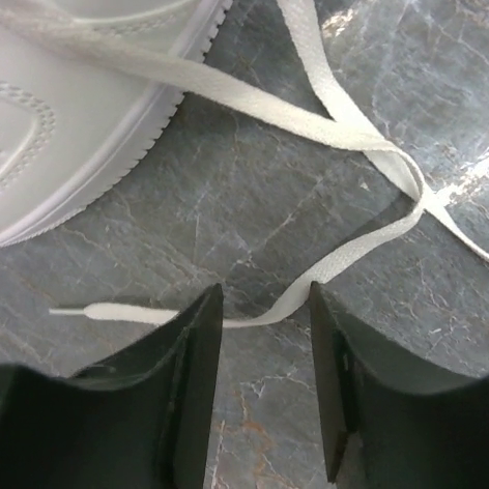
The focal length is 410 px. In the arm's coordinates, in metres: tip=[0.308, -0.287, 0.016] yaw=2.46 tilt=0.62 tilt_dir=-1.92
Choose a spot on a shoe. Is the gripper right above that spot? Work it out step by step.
Shoe: at (40, 126)
Spot straight below the gripper: (270, 285)
Gap right in the image ~ -0.045 m
Gap up in the image ~ 0.059 m
Image right, in the arm's axes = (cos(yaw), sin(yaw)) = (cos(2.46), sin(2.46)) = (-0.777, 0.630)
Image up, in the arm's axes = (-sin(yaw), cos(yaw)) = (-0.630, -0.777)
Move = gap right * image right + gap up * image up = -0.045 * (-0.777, 0.630) + 0.059 * (-0.630, -0.777) = (-0.002, -0.074) m
Target = tip + move = (0.308, -0.287) + (-0.002, -0.074) = (0.306, -0.361) m
Length of the move = sqrt((-0.002)**2 + (-0.074)**2) = 0.074 m
Lined up (within 0.02 m)? 0.074 >= 0.02, so no
